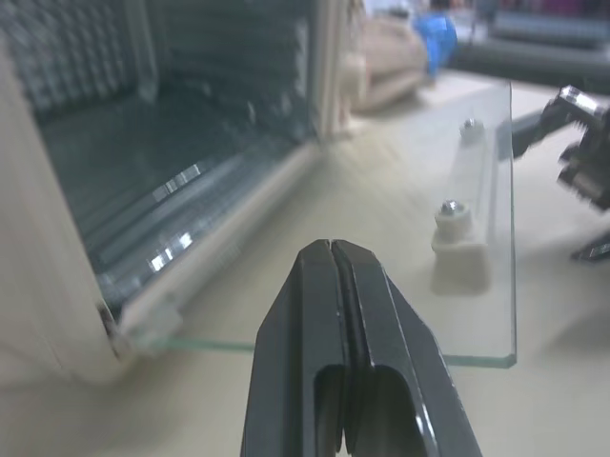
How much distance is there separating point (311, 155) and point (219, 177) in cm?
9.3

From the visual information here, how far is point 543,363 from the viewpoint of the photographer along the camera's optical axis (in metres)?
0.206

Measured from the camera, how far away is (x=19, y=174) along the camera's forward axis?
115mm

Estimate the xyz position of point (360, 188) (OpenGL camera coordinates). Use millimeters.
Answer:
(51, 38, -344)

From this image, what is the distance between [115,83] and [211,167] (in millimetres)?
166

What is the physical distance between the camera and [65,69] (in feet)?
1.077

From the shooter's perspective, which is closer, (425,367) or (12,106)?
(425,367)

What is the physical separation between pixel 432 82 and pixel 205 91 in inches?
15.59

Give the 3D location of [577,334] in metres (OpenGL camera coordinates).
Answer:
(0.163, -0.063, -0.222)

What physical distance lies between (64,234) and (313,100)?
25.2cm

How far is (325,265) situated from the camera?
0.078 m

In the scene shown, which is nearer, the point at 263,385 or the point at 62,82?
the point at 263,385

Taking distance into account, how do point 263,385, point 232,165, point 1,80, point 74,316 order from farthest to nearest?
1. point 232,165
2. point 74,316
3. point 1,80
4. point 263,385

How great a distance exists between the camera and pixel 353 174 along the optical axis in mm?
365

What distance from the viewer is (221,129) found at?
348 millimetres

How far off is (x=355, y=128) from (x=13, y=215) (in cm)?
39.0

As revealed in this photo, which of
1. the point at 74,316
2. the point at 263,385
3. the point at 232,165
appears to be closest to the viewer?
the point at 263,385

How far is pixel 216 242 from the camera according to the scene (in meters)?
0.220

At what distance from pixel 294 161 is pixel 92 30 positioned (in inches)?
8.94

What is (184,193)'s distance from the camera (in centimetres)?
26.1

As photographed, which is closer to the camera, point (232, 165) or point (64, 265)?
point (64, 265)

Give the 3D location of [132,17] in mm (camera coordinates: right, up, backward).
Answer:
(-170, 209, -364)

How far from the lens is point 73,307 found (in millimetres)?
149
